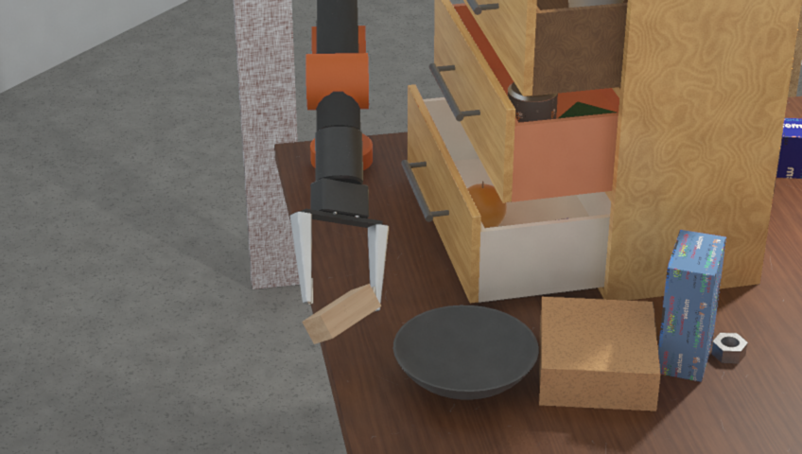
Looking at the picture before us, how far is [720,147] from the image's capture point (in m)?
2.003

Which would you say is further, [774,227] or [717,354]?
[774,227]

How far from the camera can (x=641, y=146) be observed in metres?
1.976

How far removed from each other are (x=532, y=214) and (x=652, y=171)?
0.995 feet

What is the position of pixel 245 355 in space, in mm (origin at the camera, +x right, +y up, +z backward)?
(-351, -289, -3451)

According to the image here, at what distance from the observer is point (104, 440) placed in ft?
10.494

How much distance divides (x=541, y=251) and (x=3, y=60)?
9.455 ft

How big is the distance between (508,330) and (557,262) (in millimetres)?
139

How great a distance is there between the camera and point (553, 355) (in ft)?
6.228

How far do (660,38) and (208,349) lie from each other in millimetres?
1819

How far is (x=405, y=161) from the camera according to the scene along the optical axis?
7.403ft

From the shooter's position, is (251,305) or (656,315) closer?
(656,315)

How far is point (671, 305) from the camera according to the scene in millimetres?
1903

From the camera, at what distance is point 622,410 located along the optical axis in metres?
1.898

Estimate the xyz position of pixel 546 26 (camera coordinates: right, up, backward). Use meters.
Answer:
(0.179, 0.247, -1.880)

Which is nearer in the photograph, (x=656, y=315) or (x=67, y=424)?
(x=656, y=315)

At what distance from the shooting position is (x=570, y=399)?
1898 millimetres
